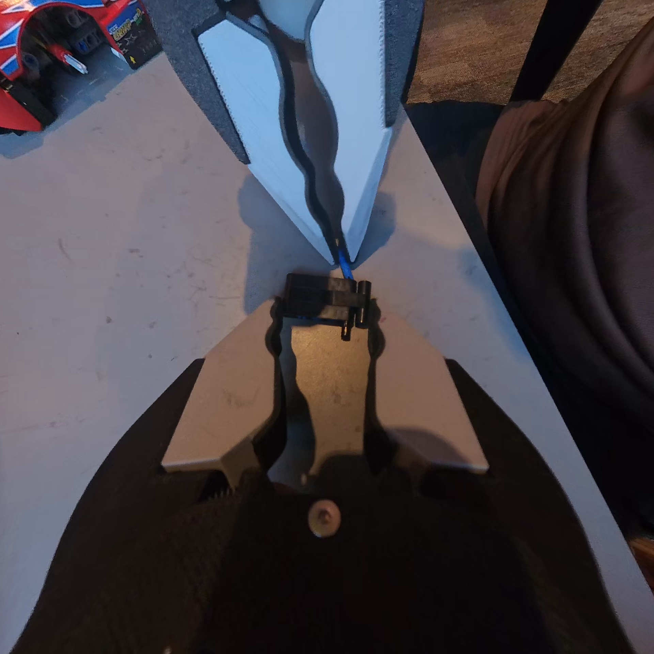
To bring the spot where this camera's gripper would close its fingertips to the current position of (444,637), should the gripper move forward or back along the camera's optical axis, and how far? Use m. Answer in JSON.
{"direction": "back", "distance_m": 0.114}

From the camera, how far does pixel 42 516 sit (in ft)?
0.424

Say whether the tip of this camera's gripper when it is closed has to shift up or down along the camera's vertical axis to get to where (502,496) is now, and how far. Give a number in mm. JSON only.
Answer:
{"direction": "down", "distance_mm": 50}

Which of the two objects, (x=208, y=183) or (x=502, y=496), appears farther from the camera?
(x=208, y=183)

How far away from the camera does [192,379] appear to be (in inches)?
3.34

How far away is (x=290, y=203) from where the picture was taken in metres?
0.129

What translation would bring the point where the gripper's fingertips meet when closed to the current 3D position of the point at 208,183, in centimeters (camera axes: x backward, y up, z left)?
(-2.0, 7.6, 7.4)

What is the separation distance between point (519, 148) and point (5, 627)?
0.470 metres

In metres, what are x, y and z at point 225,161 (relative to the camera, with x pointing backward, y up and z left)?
(-0.176, 0.106, 0.065)

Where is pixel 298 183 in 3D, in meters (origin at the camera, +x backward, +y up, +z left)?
(-0.123, 0.064, 0.013)

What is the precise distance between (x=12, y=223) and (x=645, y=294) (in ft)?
1.242

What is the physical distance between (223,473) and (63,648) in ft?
0.098

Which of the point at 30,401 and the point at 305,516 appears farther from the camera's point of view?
the point at 30,401

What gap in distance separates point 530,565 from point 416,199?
6.84 inches

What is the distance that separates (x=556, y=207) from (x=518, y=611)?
0.245m

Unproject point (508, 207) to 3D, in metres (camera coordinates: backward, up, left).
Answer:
(-0.242, 0.105, -0.160)

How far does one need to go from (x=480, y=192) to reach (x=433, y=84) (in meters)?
1.158

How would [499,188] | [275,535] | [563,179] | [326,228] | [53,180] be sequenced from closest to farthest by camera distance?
[275,535] < [326,228] < [53,180] < [563,179] < [499,188]

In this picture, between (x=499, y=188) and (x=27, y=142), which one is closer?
(x=27, y=142)

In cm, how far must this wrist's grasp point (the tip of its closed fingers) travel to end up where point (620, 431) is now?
27.2

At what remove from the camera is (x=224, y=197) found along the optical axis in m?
0.170

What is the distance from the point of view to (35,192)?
170mm

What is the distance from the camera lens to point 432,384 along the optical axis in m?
0.083

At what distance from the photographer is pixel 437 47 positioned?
111.2 cm

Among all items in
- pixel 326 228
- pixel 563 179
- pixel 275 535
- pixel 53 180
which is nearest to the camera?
pixel 275 535

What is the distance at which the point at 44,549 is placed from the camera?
0.126 meters

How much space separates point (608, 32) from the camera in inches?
43.44
